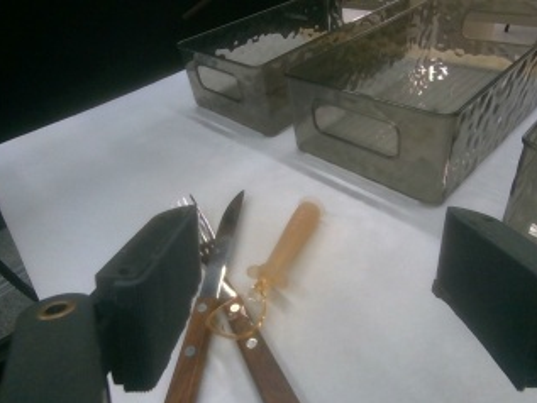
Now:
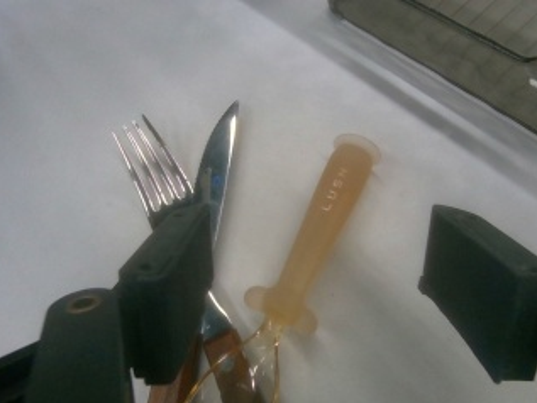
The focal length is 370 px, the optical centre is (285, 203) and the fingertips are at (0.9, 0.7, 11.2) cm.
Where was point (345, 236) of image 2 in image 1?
[306, 250]
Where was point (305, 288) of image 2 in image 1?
[282, 265]
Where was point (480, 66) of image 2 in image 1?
[375, 166]
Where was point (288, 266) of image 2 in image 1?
[272, 254]
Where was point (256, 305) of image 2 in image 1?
[254, 274]
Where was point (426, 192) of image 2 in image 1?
[352, 228]
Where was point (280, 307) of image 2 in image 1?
[268, 272]
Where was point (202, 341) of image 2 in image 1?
[216, 301]
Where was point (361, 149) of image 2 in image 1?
[314, 205]
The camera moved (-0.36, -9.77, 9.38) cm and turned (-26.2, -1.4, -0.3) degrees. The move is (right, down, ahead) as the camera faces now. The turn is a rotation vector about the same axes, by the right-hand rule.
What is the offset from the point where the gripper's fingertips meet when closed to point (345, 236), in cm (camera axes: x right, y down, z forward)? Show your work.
Match in image 1: (306, 250)
Lens distortion: small
Without the rotation = (306, 250) rotated by (26.2, 1.4, 0.3) degrees = (317, 76)
Disparity in y = 76 - 236 = -160 px
Pixels from centre = 76 - 203 = -127 px
Depth = (focal length * move down - pixels from centre * move ahead) / disparity = (370 * (-9.77) - (-127) * 9.38) / (-160) = (-3614.9 - (-1191.26)) / (-160) = -2423.64 / (-160) = 15.1 cm
Right of the camera = (x - centre x) * depth / focal length = (345 - 285) * 15.1 / 370 = 2.4 cm
Down from the camera = (y - centre y) * depth / focal length = (236 - 203) * 15.1 / 370 = 1.3 cm
From the fingertips = (right, down, depth) - fingertips = (2.4, 1.3, 15.1) - (0.9, 0.7, 11.2) = (1.5, 0.6, 3.9) cm
Between the fingers? no
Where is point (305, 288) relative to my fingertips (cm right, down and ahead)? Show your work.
Match in image 1: (282, 265)
Lens distortion: small
Without the rotation = (282, 265) rotated by (26.2, 1.4, 0.3) degrees = (291, 92)
Disparity in y = 92 - 288 = -196 px
Pixels from centre = 92 - 203 = -111 px
Depth = (focal length * move down - pixels from centre * move ahead) / disparity = (370 * (-9.77) - (-111) * 9.38) / (-196) = (-3614.9 - (-1041.18)) / (-196) = -2573.72 / (-196) = 13.1 cm
Right of the camera = (x - centre x) * depth / focal length = (305 - 285) * 13.1 / 370 = 0.7 cm
Down from the camera = (y - centre y) * depth / focal length = (288 - 203) * 13.1 / 370 = 3.0 cm
From the fingertips = (right, down, depth) - fingertips = (0.7, 3.0, 13.1) - (0.9, 0.7, 11.2) = (-0.2, 2.3, 1.9) cm
Between the fingers? no
